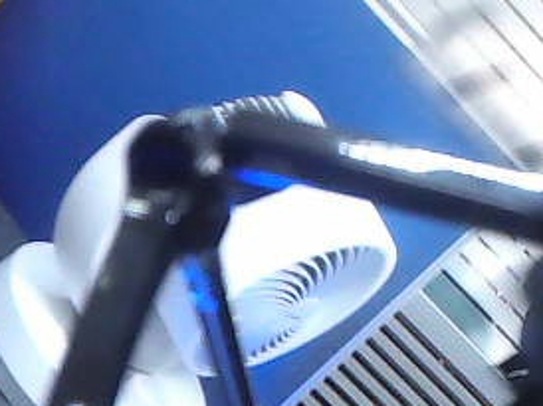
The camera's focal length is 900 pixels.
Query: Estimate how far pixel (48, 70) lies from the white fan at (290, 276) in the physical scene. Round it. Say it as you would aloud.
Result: Thirty-five centimetres
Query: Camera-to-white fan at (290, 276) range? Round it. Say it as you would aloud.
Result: Sixty-eight centimetres
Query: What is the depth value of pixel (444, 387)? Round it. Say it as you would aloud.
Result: Two hundred twenty-six centimetres
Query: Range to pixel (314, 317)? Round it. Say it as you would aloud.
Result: Seventy-six centimetres
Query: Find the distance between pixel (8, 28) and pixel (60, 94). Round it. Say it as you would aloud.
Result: Seven centimetres
